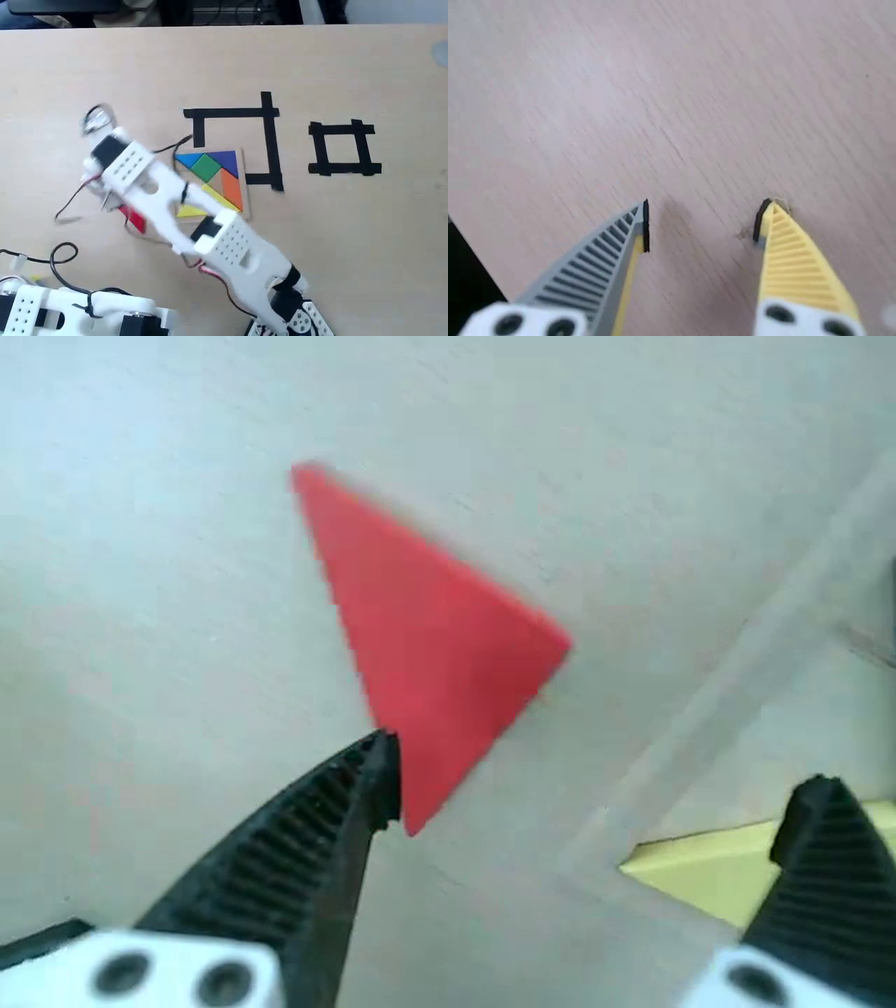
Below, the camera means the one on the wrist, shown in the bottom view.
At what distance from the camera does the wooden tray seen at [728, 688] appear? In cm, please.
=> Approx. 15.3 centimetres.
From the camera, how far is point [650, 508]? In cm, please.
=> Approx. 13.6 centimetres.
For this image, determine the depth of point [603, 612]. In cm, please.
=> Approx. 14.7 centimetres.
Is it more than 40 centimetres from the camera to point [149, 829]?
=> No.
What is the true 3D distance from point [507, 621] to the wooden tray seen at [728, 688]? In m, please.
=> Approx. 0.056 metres.
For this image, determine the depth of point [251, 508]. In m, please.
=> Approx. 0.142 metres.
